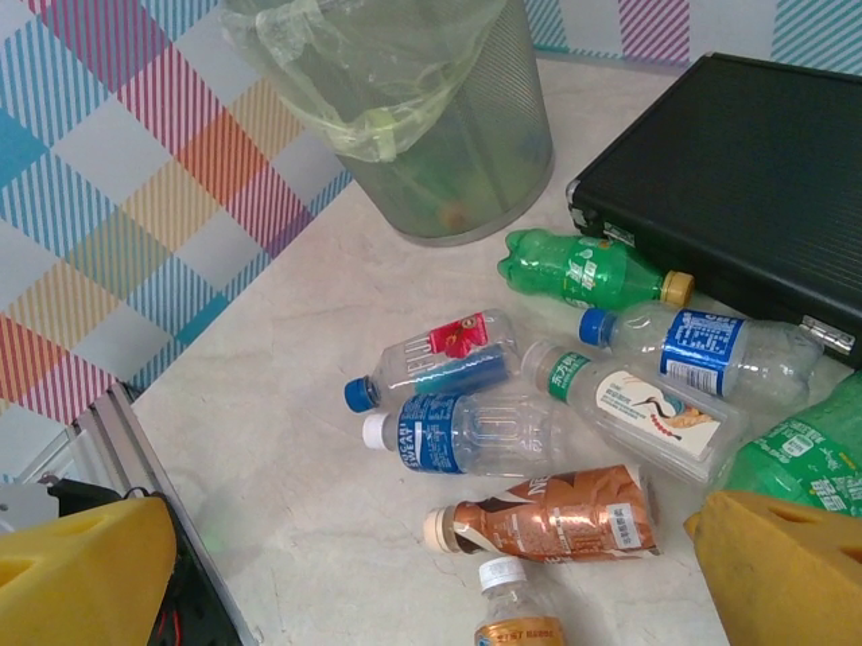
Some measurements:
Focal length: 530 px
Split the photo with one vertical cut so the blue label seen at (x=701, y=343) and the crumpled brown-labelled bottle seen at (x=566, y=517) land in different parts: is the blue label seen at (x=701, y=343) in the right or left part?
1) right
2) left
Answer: 1
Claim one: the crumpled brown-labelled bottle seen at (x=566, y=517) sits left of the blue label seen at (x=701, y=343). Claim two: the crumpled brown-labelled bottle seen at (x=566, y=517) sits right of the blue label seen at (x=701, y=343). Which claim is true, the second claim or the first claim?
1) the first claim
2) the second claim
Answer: 1
